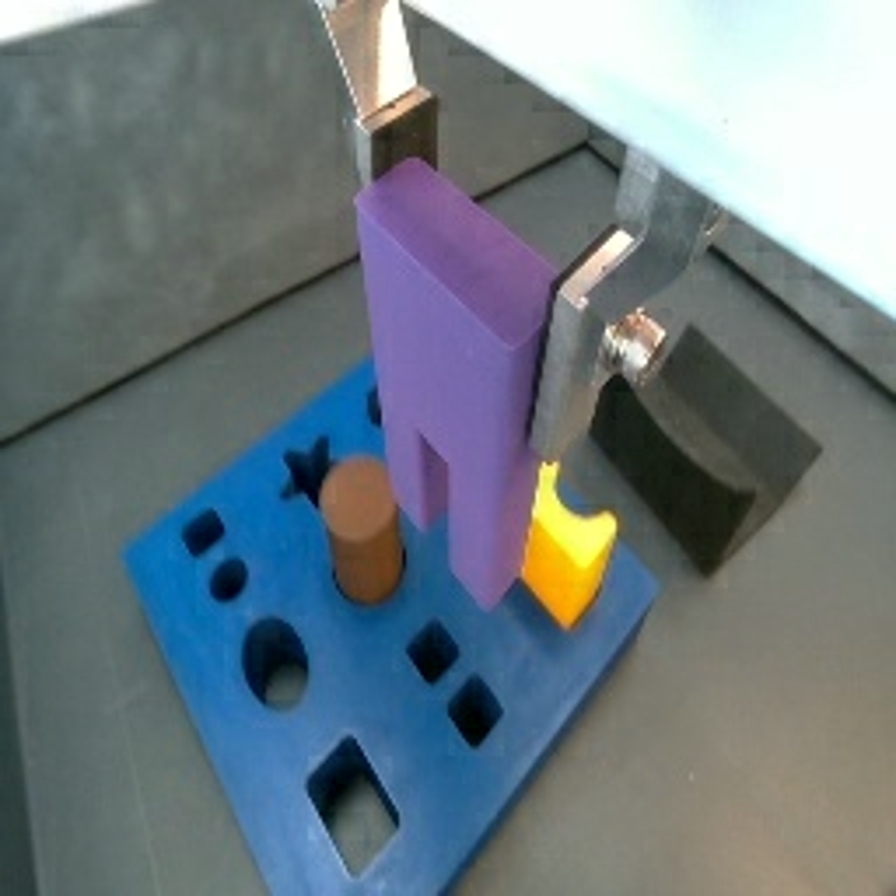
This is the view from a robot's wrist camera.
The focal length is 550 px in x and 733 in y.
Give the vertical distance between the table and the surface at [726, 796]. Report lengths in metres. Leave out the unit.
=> 0.000
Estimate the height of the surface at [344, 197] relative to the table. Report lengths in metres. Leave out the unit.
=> 0.039
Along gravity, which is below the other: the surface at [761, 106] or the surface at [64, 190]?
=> surface at [64, 190]
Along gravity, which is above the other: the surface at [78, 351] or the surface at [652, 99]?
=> surface at [652, 99]
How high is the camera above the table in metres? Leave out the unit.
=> 0.332
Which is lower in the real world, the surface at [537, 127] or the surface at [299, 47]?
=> surface at [537, 127]
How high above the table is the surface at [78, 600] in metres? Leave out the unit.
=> 0.000
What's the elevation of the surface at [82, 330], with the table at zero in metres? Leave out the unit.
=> 0.034
